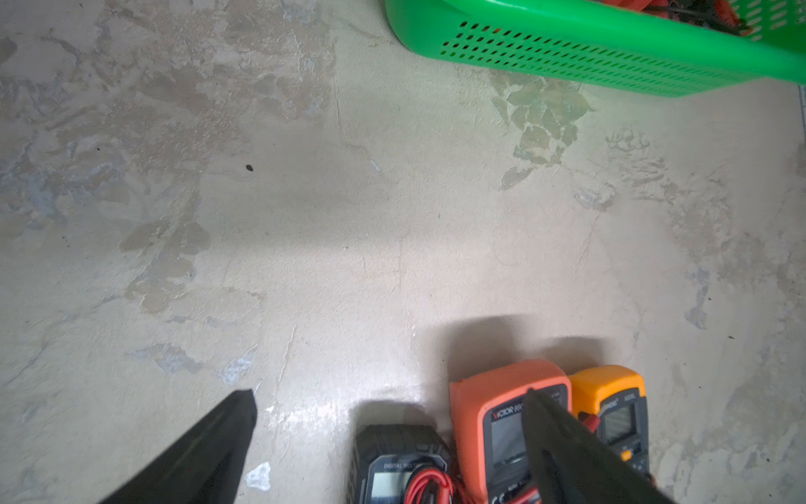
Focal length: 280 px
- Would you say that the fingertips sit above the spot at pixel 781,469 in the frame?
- Yes
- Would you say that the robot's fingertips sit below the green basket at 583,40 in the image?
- Yes
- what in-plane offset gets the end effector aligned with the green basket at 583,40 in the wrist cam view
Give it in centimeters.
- 10.2 centimeters to the right, 11.1 centimeters up
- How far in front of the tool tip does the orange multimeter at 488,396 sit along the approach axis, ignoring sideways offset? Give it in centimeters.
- About 5.4 centimeters
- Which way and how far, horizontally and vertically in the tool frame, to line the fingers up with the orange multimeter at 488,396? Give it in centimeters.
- 5.9 centimeters to the right, 6.9 centimeters down
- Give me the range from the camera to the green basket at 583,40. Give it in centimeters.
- About 15.0 centimeters
